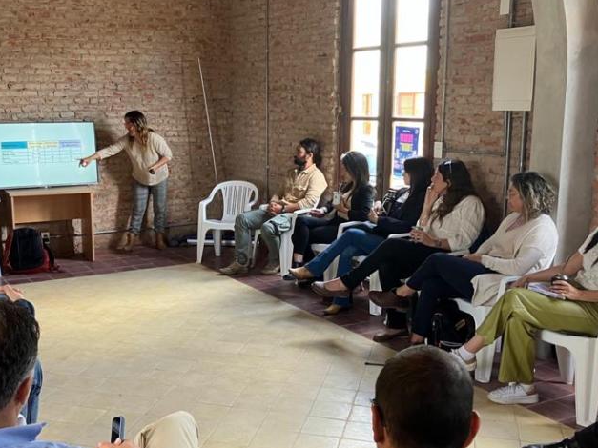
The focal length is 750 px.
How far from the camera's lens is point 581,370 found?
3912mm

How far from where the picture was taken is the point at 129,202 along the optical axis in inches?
336

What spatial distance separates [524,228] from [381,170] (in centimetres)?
237

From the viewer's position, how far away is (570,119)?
4740mm

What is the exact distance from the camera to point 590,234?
453cm

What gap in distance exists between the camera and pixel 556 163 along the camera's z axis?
476 cm

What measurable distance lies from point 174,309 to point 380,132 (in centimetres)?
247

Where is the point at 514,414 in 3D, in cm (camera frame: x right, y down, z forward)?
(112, 100, 398)

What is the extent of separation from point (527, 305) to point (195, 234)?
5.44 meters

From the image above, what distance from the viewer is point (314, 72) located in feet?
24.8

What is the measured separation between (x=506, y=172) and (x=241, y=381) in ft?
7.99

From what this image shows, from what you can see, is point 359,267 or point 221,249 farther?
point 221,249

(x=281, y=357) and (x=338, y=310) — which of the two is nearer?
(x=281, y=357)

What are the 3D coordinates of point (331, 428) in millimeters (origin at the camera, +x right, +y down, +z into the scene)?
(164, 1040, 3790)

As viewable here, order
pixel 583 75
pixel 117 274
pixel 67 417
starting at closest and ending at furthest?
pixel 67 417
pixel 583 75
pixel 117 274

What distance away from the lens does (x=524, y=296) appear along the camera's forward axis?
13.3 ft

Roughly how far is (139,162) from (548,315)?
5.27 metres

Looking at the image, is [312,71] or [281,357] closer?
[281,357]

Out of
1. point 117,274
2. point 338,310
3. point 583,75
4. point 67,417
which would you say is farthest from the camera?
point 117,274

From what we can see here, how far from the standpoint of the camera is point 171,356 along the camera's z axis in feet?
15.8

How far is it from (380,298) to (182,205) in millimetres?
4293

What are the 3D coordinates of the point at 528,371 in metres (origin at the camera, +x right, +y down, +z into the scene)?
(1.22, 0.79, 4.08)

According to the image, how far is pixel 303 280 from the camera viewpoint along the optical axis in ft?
21.3
